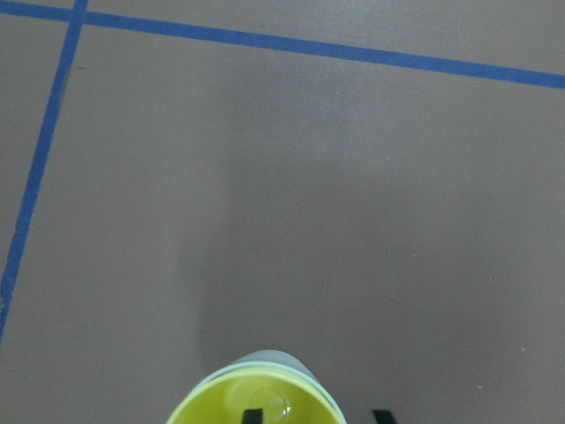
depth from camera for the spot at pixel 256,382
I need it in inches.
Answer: 8.5 in
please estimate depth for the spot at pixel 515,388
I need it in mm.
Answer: 251 mm
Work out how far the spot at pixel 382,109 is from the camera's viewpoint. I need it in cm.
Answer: 28.0 cm
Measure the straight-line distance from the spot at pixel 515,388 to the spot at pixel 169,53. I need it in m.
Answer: 0.317 m
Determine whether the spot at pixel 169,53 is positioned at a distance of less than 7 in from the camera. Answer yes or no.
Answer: no
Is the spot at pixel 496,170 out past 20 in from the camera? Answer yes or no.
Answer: no
